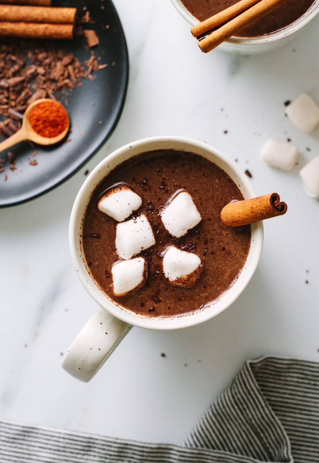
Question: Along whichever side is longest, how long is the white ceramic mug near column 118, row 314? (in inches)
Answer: 5.4 inches

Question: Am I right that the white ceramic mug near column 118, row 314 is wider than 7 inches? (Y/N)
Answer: N

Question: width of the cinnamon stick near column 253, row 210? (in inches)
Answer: 0.4 inches

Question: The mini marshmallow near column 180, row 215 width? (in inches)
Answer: 0.8 inches

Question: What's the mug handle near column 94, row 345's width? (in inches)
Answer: 0.7 inches

